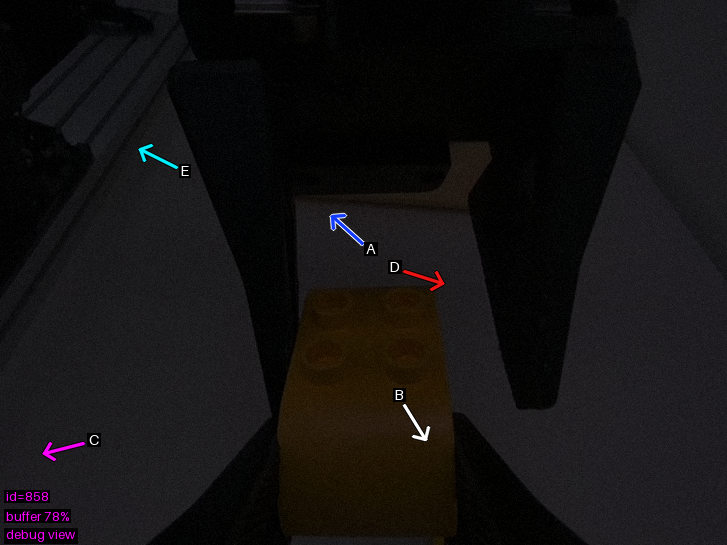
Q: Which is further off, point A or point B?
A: point A
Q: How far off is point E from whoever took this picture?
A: about 51.6 cm
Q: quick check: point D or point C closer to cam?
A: point C
